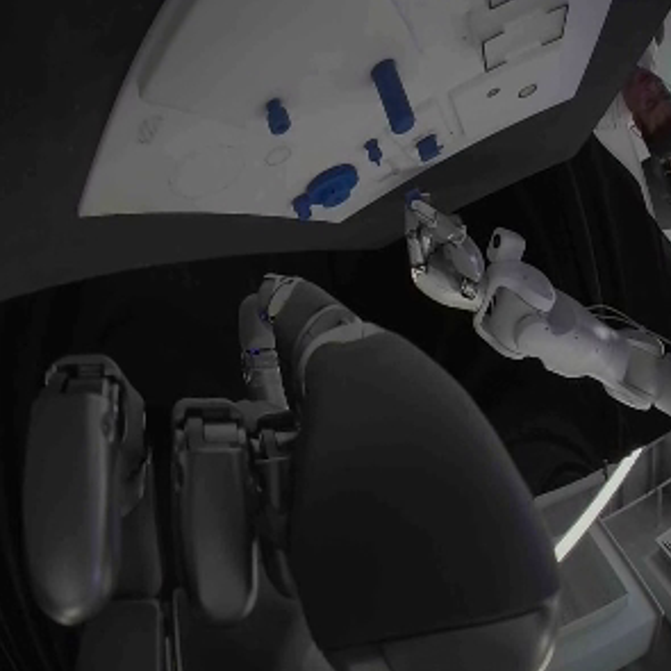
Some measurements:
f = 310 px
Point (249, 137): less than 9 centimetres from camera? Yes or no?
Answer: no
Roughly how much farther back than point (121, 133) is point (583, 558)?
Answer: 148.7 centimetres
Is the distance from the camera to point (597, 290) greater than the distance to point (417, 98)? Yes or no?
Answer: yes
From point (121, 133), how far is point (308, 224)?
Answer: 33.1 centimetres
How far apart are point (583, 558) and point (249, 137) in real space, point to point?
Answer: 283.2 centimetres
what depth is point (308, 224) at
Answer: 45.5 centimetres
Let me know the depth of point (167, 146).
Answer: 16.9 centimetres
